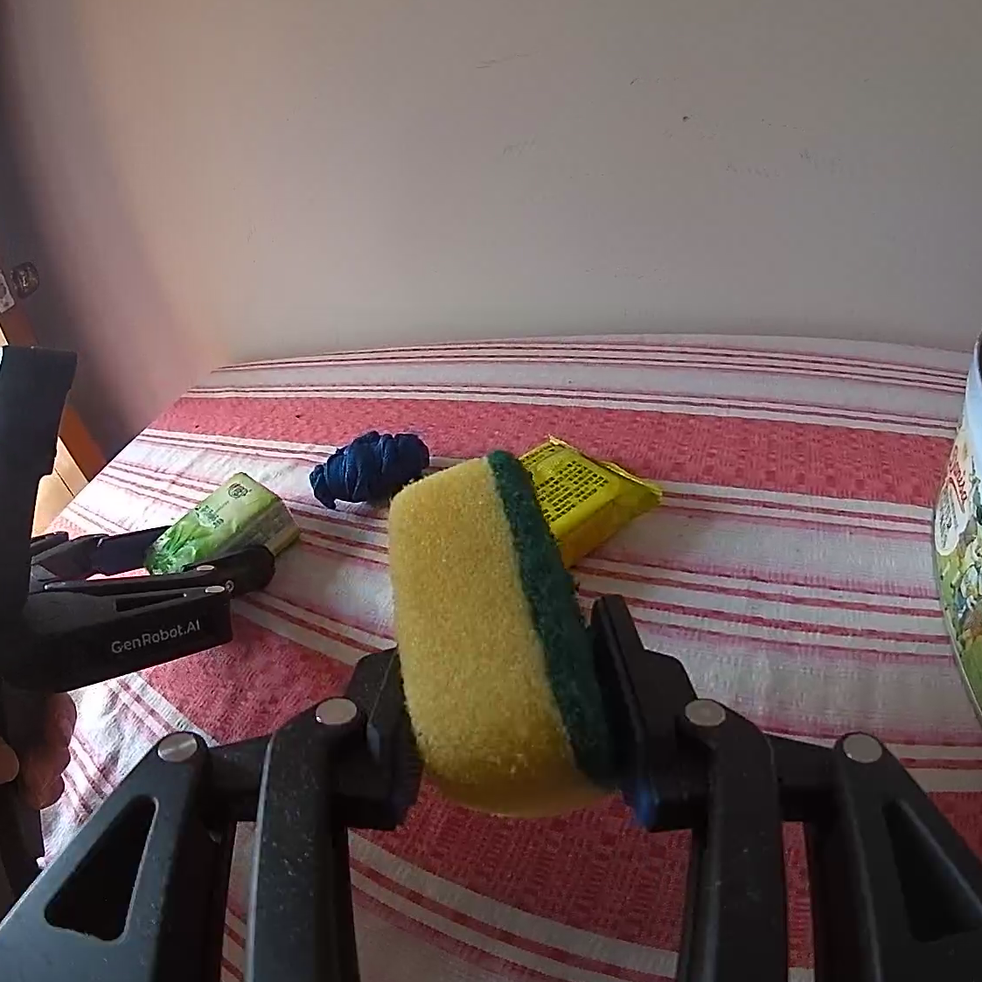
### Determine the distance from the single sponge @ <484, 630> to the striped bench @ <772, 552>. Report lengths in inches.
5.2 inches

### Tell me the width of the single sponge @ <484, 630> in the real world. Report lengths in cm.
About 3.0 centimetres.

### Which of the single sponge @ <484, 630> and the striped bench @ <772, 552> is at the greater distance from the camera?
The striped bench is further away.

